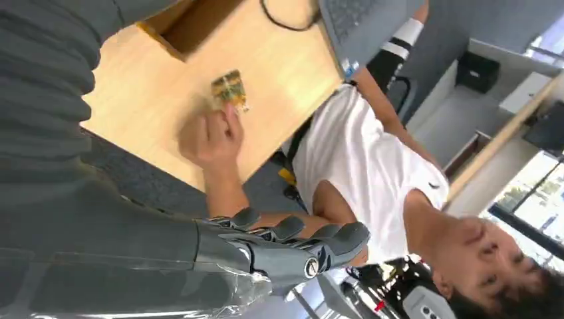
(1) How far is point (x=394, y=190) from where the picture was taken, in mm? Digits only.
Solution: 733
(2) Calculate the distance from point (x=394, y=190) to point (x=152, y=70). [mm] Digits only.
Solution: 609
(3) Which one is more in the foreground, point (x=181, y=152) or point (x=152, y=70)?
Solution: point (x=152, y=70)
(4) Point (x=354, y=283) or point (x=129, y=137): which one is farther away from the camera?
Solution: point (x=354, y=283)
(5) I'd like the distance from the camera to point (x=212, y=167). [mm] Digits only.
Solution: 487
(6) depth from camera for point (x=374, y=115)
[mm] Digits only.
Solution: 863
